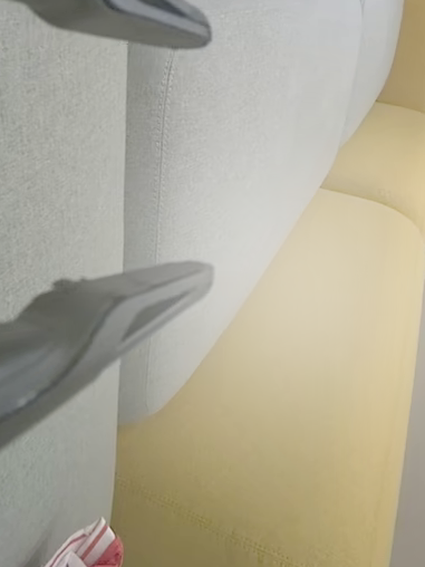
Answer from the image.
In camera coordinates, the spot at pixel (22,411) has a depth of 7 cm.
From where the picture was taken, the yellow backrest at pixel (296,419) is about 88 cm away.
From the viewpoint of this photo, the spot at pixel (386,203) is 163 cm away.
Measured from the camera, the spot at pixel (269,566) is 74 cm away.
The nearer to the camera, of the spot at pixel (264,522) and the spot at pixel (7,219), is the spot at pixel (7,219).
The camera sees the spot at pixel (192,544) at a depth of 77 cm.
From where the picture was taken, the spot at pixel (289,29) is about 77 cm away.
